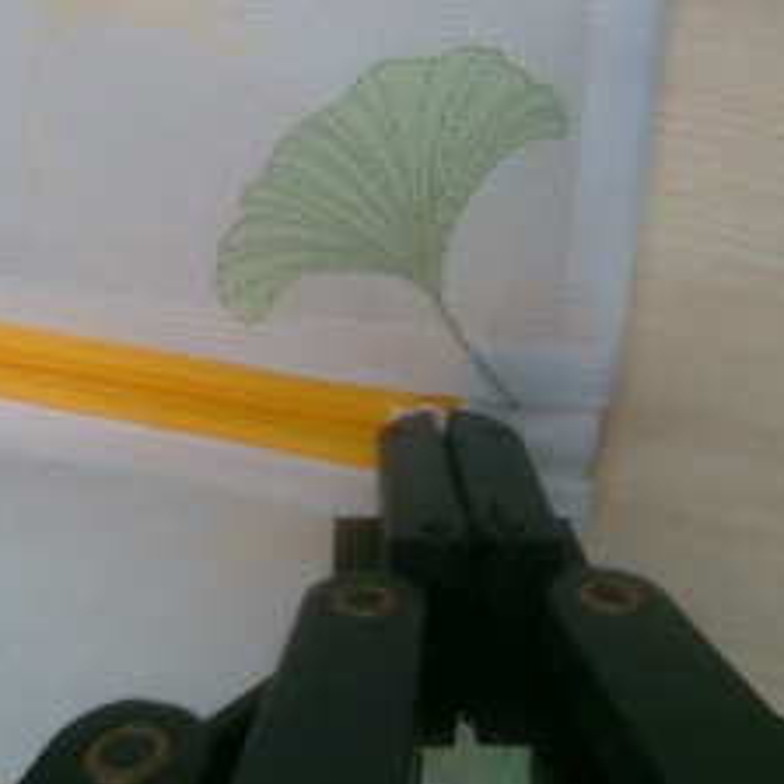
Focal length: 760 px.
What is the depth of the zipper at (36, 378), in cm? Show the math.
Real size ≈ 1.4 cm
Endpoints: (32, 404), (43, 335)
Size in pixels = √((43 - 32)² + (404 - 335)²) = 70 px
Depth = focal length · real size / size in pixels = 760 · 1.4 / 70 = 15.2 cm
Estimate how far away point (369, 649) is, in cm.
6.6
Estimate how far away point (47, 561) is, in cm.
16.2
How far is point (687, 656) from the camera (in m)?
0.064
